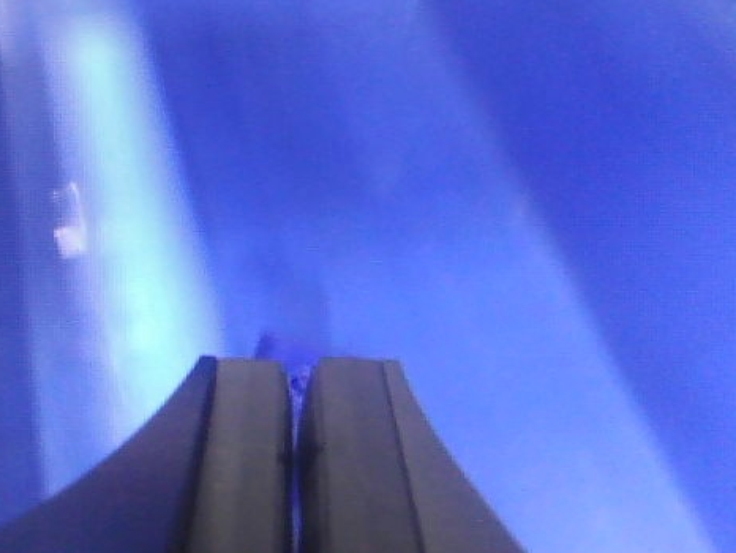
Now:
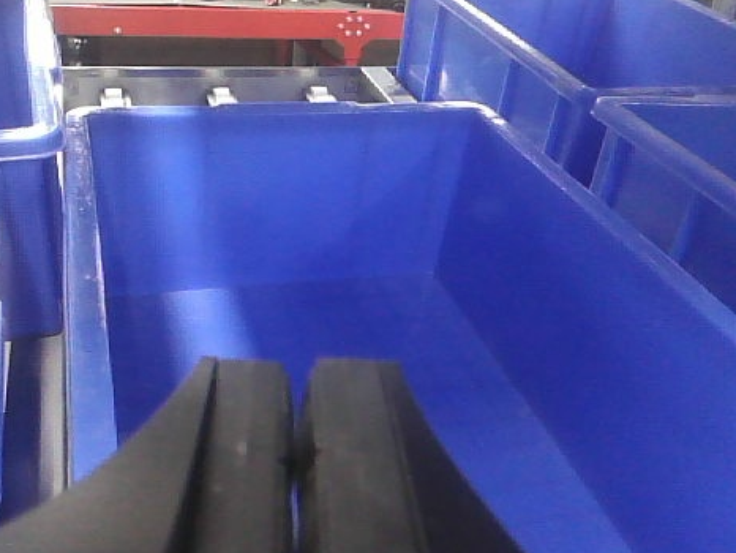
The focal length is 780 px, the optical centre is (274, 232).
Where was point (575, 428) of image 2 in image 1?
[582, 251]
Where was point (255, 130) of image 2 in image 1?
out of view
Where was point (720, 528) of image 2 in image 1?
out of view
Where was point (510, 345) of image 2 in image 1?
[509, 127]
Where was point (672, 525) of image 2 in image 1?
[696, 397]
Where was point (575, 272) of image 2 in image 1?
[617, 48]
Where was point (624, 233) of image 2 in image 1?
out of view
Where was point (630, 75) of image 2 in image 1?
out of view
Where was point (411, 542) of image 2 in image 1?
on the gripper
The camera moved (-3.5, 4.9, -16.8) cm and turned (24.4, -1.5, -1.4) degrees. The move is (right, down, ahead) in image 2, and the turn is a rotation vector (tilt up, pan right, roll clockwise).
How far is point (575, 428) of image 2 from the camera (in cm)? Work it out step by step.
Match in image 1: (582, 251)
Lens distortion: small
With the camera's turn undone = (582, 251) rotated by (-24.4, 1.5, 1.4) degrees = (638, 621)
Parallax in y = 621 − 428 = 193 px
Pixels from centre = 621 − 232 = 389 px
Depth = (focal length × move down − pixels from centre × move ahead) / parallax = (780 × 4.9 − 389 × (-16.8)) / 193 = (3822 − (-6535.2)) / 193 = 10357.2 / 193 = 53.7 cm
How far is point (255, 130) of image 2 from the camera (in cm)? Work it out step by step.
Match in image 1: out of view, so can't triangulate
Depth ≈ 61.5 cm
